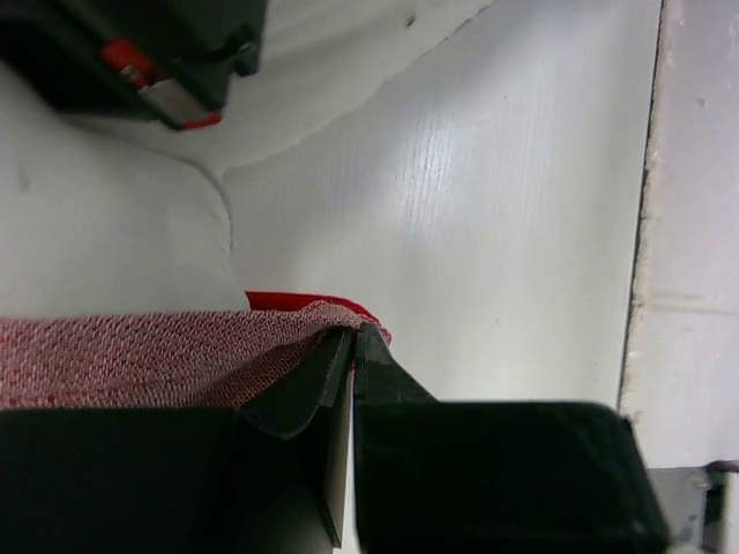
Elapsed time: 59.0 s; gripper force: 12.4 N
What's the depth of the point at (492, 367) in this frame?
Depth: 0.309 m.
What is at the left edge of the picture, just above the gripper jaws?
It is a piece of woven-looking fabric with a red edge.
Does the camera see the point at (492, 156) at a greater distance than the point at (244, 239)? (Y/N)
Y.
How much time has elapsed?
59.0 s
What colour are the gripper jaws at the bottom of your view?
The gripper jaws are black.
For this image, determine the depth of the pink-red weave at pixel (139, 352).
The depth is 0.122 m.
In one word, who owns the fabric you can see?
Unknown
